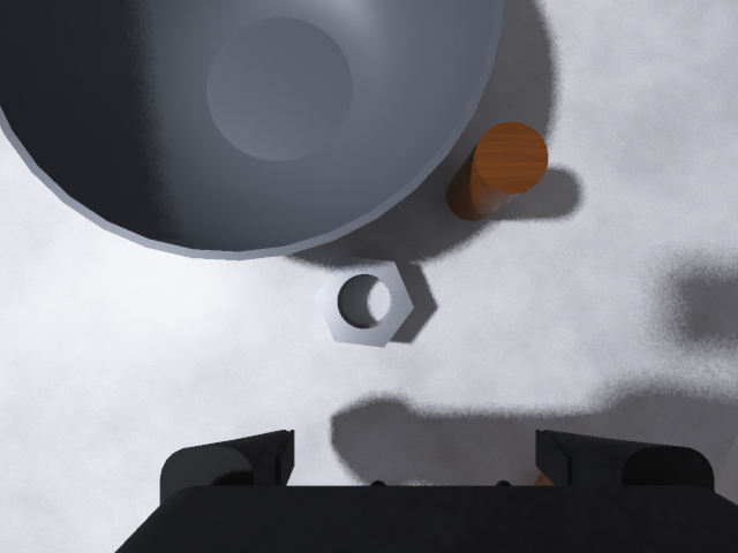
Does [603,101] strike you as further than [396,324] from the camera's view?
Yes

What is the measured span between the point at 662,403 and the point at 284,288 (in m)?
0.20

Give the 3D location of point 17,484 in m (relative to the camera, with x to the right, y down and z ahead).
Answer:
(-0.176, 0.104, 0.183)

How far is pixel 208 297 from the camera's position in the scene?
0.18 m

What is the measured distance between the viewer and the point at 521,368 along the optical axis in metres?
0.18

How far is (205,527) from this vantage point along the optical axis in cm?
7.7

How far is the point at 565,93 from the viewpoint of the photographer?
0.18m

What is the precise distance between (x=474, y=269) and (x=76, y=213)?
20.4 cm

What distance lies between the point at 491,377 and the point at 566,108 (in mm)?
140

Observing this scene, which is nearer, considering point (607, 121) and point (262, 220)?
point (262, 220)

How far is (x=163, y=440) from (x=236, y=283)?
8.6cm

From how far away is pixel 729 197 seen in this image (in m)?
0.18

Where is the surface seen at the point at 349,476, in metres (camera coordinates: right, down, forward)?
(-0.009, 0.099, 0.180)

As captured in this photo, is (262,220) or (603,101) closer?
(262,220)

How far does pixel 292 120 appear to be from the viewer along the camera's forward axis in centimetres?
18.2

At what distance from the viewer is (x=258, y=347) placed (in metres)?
0.18

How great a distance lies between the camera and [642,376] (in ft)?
0.59
